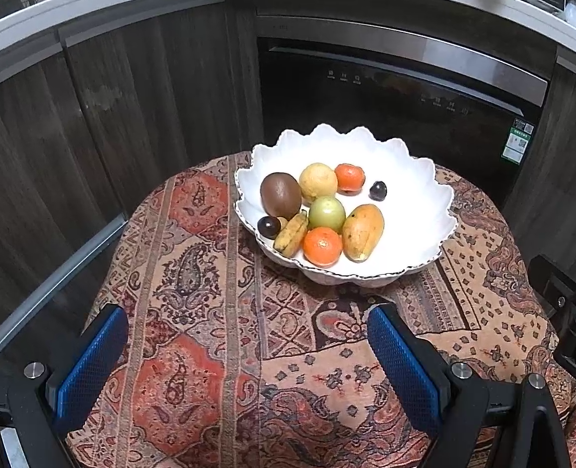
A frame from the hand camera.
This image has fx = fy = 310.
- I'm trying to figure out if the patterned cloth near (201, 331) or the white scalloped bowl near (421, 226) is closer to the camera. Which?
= patterned cloth
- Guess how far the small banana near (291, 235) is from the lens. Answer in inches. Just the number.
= 13.4
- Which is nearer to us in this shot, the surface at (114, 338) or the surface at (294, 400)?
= surface at (114, 338)
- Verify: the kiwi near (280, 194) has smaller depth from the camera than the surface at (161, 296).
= Nope
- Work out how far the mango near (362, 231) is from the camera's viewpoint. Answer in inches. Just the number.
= 14.0
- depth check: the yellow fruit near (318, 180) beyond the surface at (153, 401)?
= Yep
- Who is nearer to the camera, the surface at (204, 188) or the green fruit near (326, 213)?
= green fruit near (326, 213)
